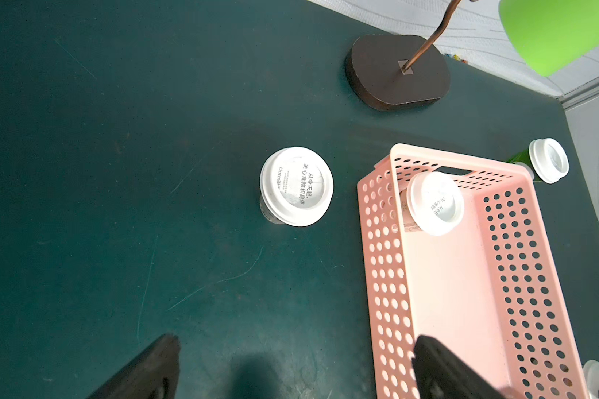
To line the gripper up with the pink basket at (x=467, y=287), it needs to move 10.1 inches to the right.
In its own frame, the gripper should go toward the white-lidded yogurt cup at (x=295, y=175) by 0.1 inches to the left and 0.4 inches up.
The pink basket has a depth from the camera of 14.5 inches.
The range from the camera to the white-lidded yogurt cup at (x=295, y=175) is 9.4 inches.
